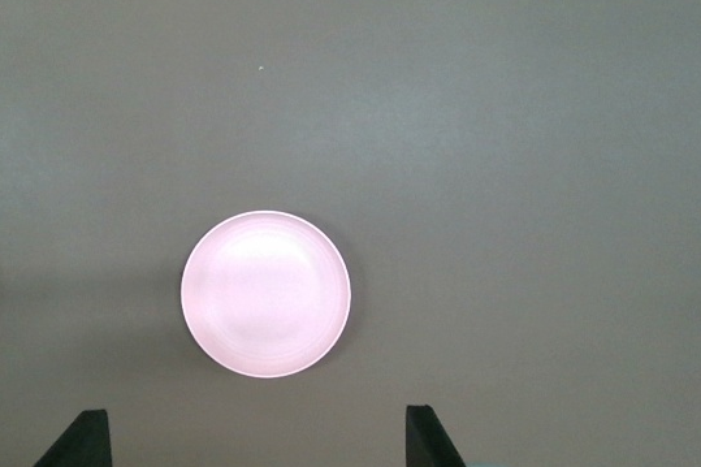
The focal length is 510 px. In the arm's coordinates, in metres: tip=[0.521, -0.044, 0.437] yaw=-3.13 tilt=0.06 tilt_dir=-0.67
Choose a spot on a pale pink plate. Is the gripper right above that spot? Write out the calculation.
Pale pink plate: at (264, 293)
Spot straight below the gripper: (297, 257)
Offset right in the picture ~ -0.039 m
Offset up in the picture ~ -0.042 m
Picture right, in the arm's axes = (cos(yaw), sin(yaw)) = (cos(-3.13), sin(-3.13)) = (-1.000, -0.012)
Picture up, in the arm's axes = (-sin(yaw), cos(yaw)) = (0.012, -1.000)
Move = offset right * picture right + offset up * picture up = -0.039 * (-1.000, -0.012) + (-0.042) * (0.012, -1.000) = (0.038, 0.042) m
Goal = tip + move = (0.521, -0.044) + (0.038, 0.042) = (0.559, -0.002) m
Length of the move = sqrt(0.038**2 + 0.042**2) = 0.057 m
Lined up (within 0.02 m)? 0.057 >= 0.02, so no
